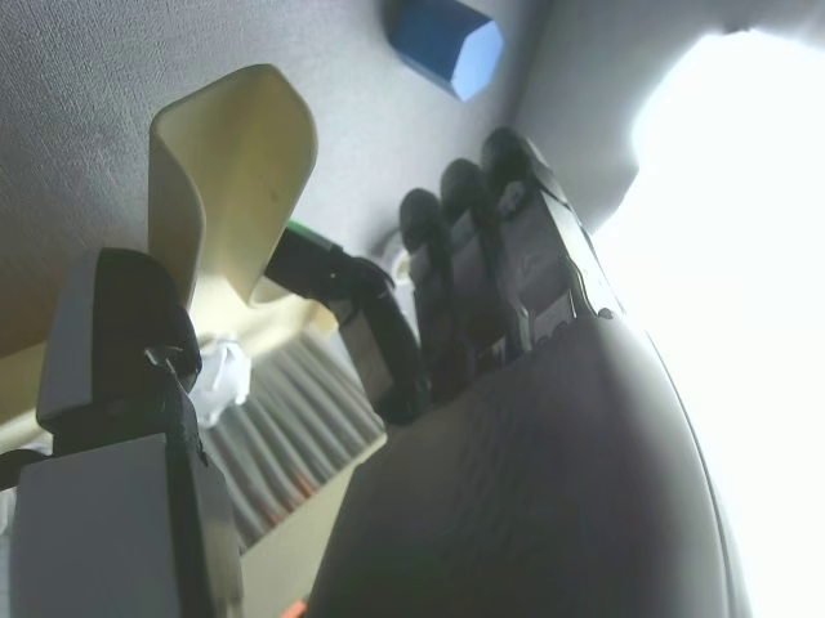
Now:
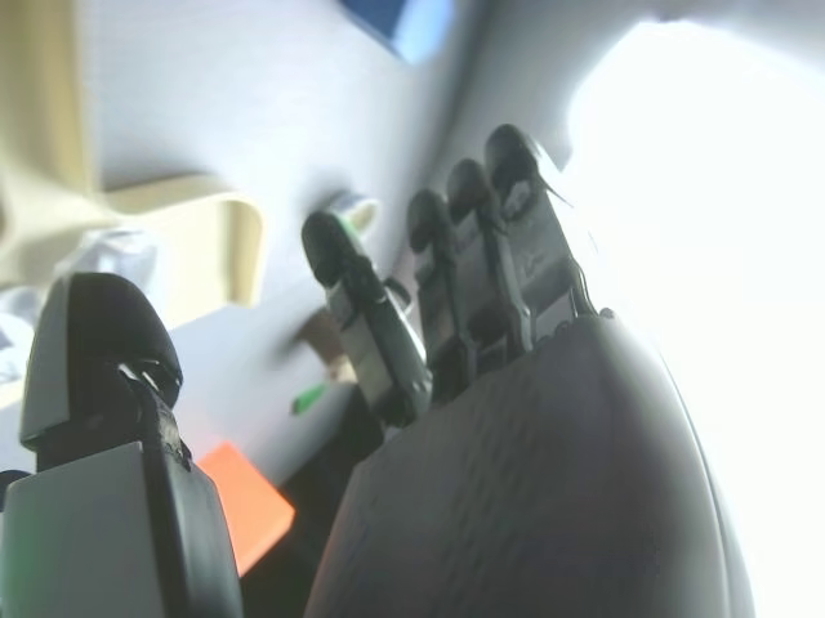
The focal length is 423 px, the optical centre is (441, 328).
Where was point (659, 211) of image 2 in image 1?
[737, 231]
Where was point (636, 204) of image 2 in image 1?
[710, 224]
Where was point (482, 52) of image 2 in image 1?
[534, 79]
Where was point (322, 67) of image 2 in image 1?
[379, 112]
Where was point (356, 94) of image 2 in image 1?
[411, 134]
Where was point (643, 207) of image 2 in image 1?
[719, 227]
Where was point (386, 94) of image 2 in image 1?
[439, 131]
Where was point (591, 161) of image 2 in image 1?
[656, 182]
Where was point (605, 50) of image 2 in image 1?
[668, 68]
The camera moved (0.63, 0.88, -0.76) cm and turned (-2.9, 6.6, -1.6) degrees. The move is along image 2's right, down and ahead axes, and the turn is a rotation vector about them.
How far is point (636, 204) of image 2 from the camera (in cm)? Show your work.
Same point in image 1: (710, 224)
Lens distortion: small
Corrected for the turn = (710, 224) rotated by (2.9, -6.6, 1.6) degrees = (652, 215)
Parallax in x = 652 - 636 = 16 px
Pixels from centre = 652 - 441 = 211 px
Depth = (focal length * move right - pixels from centre * move ahead) / parallax = (423 * 0.63 - 211 * (-0.76)) / 16 = (266.49 - (-160.36)) / 16 = 426.85 / 16 = 26.7 cm
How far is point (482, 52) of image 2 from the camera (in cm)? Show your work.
Same point in image 1: (534, 79)
Lens distortion: small
Corrected for the turn = (534, 79) rotated by (2.9, -6.6, 1.6) degrees = (493, 57)
Parallax in x = 493 - 482 = 11 px
Pixels from centre = 493 - 441 = 52 px
Depth = (focal length * move right - pixels from centre * move ahead) / parallax = (423 * 0.63 - 52 * (-0.76)) / 11 = (266.49 - (-39.52)) / 11 = 306.01 / 11 = 27.8 cm
